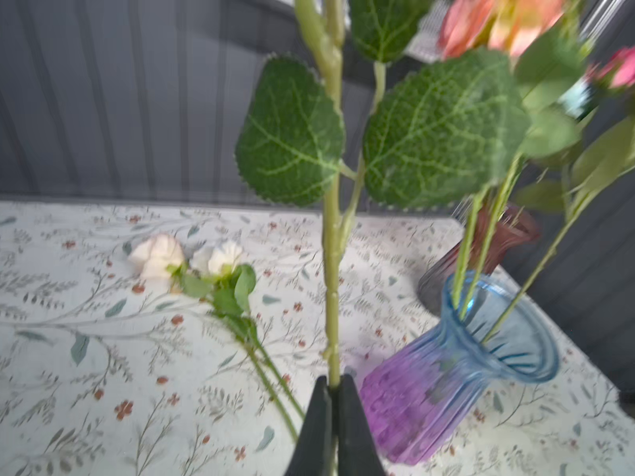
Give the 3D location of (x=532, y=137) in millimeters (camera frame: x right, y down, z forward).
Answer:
(151, -66, 178)

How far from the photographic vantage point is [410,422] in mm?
272

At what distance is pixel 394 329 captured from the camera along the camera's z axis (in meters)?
0.46

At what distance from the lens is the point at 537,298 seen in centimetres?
68.7

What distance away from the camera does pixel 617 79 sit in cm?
37.0

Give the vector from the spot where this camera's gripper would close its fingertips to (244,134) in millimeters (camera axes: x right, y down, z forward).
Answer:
(-24, -76, -24)

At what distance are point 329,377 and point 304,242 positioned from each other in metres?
0.47

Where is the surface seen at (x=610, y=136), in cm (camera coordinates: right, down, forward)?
(24.0, -7.8, 20.4)

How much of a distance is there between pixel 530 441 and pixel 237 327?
461mm

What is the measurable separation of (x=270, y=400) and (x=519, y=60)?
0.39 metres

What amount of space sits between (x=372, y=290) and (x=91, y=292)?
43.2 cm

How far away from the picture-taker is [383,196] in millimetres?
67

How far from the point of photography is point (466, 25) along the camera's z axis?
0.18 m

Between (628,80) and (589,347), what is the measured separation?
0.54m

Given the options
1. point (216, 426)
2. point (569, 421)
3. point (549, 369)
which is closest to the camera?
point (549, 369)

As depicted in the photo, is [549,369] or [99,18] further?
[99,18]

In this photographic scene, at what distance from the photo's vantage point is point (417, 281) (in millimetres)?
571

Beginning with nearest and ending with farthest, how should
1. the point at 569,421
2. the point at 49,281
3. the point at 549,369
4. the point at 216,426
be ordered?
the point at 549,369 → the point at 216,426 → the point at 49,281 → the point at 569,421

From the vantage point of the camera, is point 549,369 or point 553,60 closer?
point 553,60

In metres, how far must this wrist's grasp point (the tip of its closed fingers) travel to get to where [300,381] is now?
0.30

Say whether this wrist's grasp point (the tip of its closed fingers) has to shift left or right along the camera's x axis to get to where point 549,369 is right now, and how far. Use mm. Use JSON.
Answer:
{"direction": "right", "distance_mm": 174}

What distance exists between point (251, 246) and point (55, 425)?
0.31m

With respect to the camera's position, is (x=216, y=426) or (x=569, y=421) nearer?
(x=216, y=426)

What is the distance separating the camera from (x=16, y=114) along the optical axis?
416mm

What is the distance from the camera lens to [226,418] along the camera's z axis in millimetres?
309

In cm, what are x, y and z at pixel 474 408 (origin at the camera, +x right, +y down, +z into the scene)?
(24.1, 24.4, 39.3)

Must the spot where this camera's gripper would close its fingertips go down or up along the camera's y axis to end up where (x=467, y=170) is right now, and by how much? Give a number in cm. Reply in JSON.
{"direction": "up", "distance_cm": 6.5}
